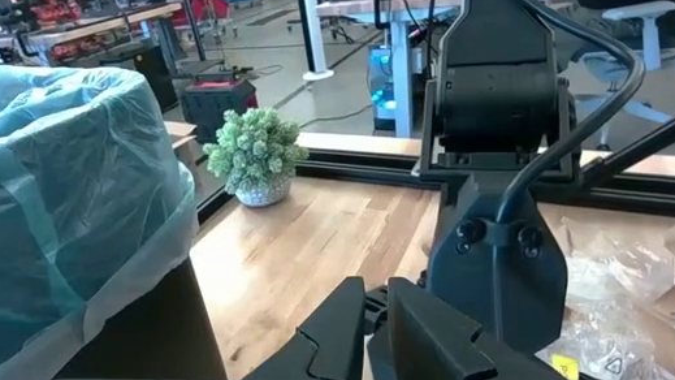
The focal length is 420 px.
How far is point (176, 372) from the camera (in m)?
0.30
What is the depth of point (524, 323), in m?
0.18
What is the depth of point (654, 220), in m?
0.52
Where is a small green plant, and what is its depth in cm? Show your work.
Pixel: (256, 154)
Edges: (208, 159), (296, 135)
Size in pixels = sqrt((296 - 208)^2 + (159 - 135)^2) = 91 px
True size: about 13.6 cm
Depth = focal length * true size / size in pixels = 420 * 13.6 / 91 = 62.8 cm
